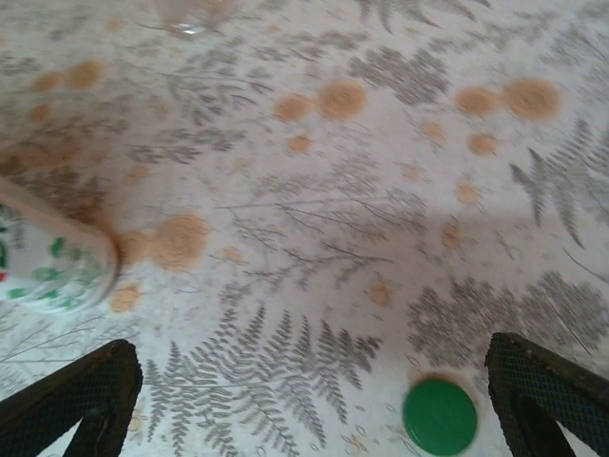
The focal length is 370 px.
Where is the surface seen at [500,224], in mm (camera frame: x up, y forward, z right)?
(5, 249, 131)

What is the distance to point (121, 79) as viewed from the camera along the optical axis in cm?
35.2

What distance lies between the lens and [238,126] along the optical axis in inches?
12.25

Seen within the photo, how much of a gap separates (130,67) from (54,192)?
0.141 m

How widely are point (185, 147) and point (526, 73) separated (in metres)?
0.282

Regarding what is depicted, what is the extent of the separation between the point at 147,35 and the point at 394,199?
303mm

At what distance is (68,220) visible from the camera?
0.236m

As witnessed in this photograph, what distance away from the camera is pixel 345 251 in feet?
0.845

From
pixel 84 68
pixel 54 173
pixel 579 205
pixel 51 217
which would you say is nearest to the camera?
pixel 51 217

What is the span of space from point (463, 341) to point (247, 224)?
16.6 cm

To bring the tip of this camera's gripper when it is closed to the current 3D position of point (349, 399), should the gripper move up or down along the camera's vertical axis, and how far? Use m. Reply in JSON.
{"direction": "down", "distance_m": 0.069}

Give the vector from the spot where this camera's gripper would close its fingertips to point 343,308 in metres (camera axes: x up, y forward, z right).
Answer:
(-0.018, 0.147, 0.023)

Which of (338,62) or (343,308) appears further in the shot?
(338,62)

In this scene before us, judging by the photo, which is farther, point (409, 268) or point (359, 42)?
point (359, 42)

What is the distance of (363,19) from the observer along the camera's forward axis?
1.104ft

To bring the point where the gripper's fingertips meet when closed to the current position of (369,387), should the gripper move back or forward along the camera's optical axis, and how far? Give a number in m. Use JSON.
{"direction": "forward", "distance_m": 0.128}

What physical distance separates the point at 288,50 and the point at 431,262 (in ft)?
0.746

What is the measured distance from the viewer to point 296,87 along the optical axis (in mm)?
318

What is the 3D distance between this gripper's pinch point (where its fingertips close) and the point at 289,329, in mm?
151

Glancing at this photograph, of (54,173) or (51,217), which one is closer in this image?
(51,217)

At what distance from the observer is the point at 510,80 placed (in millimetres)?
290

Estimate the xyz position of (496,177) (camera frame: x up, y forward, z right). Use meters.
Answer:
(0.039, 0.262, 0.135)

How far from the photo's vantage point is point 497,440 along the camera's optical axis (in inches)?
8.06

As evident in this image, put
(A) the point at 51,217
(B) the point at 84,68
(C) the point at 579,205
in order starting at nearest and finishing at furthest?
(A) the point at 51,217 < (C) the point at 579,205 < (B) the point at 84,68

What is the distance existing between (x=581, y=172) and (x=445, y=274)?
122 millimetres

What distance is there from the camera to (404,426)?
21.1cm

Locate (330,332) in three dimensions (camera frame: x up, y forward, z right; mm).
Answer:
(-65, 239, 16)
